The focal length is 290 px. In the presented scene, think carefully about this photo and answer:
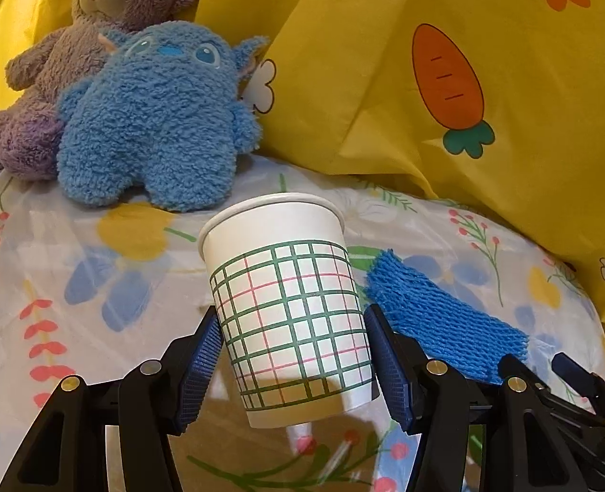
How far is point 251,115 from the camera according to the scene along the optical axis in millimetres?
249

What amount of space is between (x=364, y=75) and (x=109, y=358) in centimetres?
26.5

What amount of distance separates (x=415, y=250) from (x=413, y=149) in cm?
13.4

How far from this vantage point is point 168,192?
21.4 centimetres

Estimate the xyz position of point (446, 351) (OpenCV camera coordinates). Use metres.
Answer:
(0.106, 0.078, 0.186)

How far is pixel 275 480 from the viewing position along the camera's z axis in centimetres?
11.0

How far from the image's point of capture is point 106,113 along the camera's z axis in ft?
0.572

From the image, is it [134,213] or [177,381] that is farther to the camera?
[134,213]

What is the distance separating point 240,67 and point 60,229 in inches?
9.02

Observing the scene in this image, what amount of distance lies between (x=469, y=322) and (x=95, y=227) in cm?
31.5

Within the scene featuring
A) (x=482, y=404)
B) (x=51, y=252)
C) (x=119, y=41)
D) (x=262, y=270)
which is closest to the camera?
(x=482, y=404)

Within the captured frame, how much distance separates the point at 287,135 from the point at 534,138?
0.945 ft

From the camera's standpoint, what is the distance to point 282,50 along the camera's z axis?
0.217 metres

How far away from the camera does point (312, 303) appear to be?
0.093 meters

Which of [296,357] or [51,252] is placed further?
[51,252]

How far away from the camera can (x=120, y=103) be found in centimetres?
17.7

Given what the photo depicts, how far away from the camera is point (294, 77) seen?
0.731ft

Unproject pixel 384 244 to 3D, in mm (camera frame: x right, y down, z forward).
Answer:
(75, -2, 260)

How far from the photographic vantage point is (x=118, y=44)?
193 millimetres

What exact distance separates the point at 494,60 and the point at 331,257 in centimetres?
31.7

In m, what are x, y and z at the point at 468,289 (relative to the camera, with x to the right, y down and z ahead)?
(0.162, 0.044, 0.251)

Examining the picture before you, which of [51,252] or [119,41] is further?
[119,41]

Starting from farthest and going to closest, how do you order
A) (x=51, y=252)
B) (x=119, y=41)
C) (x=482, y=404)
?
(x=119, y=41) → (x=51, y=252) → (x=482, y=404)
